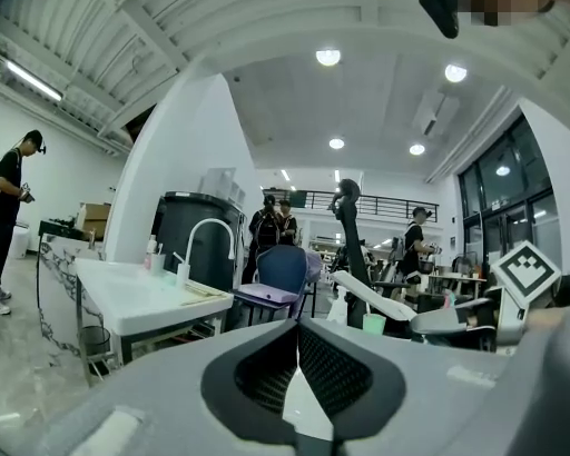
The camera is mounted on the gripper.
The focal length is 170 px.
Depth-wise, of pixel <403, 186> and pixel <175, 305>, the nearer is pixel <175, 305>.
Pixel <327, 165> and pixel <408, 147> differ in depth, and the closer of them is pixel <408, 147>.
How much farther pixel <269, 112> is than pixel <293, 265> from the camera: 3.7 m.
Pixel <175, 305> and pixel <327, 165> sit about 7.0 m from each other.
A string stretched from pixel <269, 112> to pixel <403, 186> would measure 5.5 m.
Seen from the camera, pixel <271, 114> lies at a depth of 5.0 m.
